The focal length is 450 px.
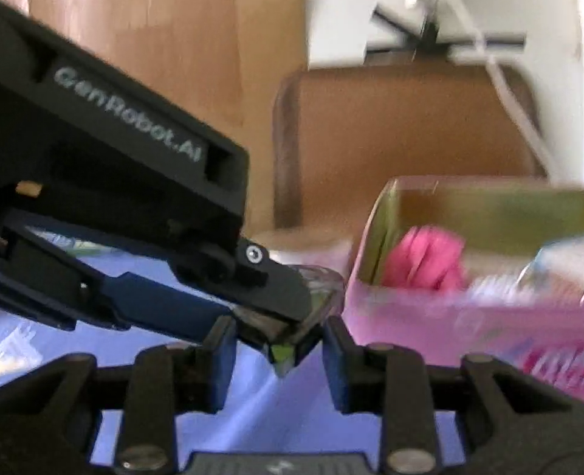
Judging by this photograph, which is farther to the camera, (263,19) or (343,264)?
(263,19)

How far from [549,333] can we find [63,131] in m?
0.214

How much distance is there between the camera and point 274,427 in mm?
221

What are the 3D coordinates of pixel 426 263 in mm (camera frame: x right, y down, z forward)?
(95, 19, 311)

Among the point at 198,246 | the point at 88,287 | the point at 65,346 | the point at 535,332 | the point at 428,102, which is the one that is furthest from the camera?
the point at 428,102

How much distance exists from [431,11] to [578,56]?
0.782 feet

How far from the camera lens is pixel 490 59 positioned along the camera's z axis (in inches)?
20.85

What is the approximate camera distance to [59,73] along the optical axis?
0.209 ft

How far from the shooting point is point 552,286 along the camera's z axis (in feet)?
0.810

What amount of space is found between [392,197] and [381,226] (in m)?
0.069

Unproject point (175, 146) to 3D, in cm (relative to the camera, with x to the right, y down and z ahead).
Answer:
(-2.1, -1.7, 8.0)

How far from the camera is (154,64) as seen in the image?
1.821 feet

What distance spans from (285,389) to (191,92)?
439 millimetres

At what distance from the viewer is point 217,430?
0.719 feet

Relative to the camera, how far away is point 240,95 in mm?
564

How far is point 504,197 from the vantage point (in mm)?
459

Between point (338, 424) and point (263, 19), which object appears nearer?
point (338, 424)
